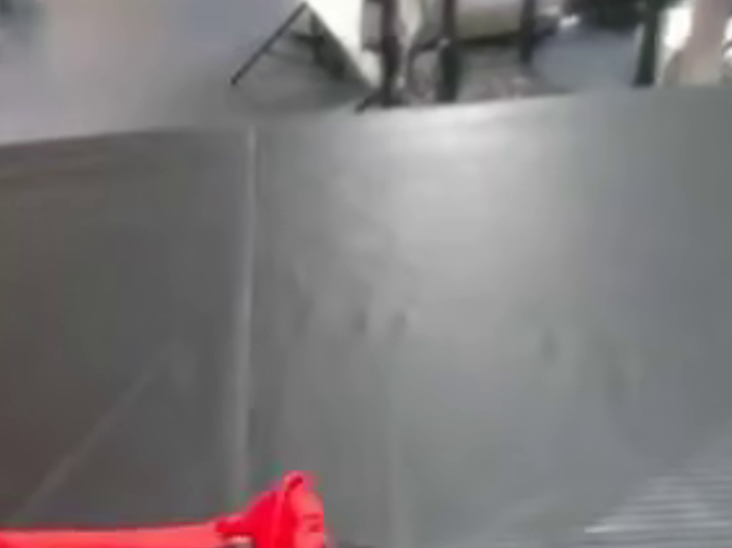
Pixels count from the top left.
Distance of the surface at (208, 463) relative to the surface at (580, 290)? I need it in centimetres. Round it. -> 16cm.
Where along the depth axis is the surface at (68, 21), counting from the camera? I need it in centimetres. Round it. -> 434cm.
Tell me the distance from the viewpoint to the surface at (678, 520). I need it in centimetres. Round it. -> 24cm.
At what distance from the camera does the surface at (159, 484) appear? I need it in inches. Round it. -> 10in.
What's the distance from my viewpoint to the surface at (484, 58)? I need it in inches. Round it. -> 130in.
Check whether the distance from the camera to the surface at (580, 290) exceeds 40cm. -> No.
